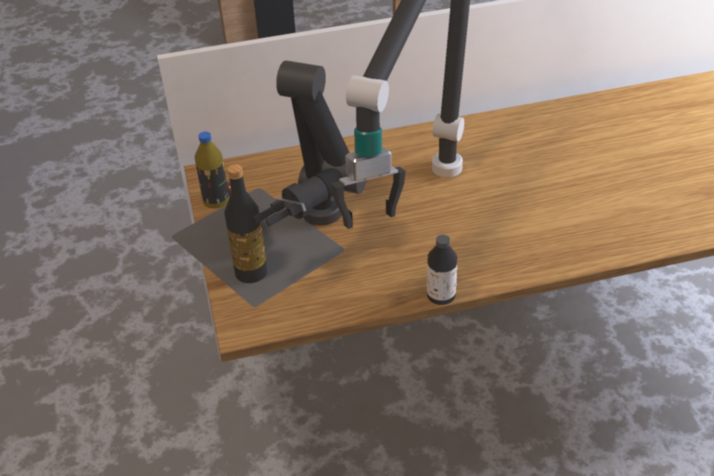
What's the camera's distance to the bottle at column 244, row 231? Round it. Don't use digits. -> two hundred centimetres
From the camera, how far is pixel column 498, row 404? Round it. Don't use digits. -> two hundred eighty-six centimetres
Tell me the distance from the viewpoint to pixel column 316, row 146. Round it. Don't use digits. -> two hundred eight centimetres
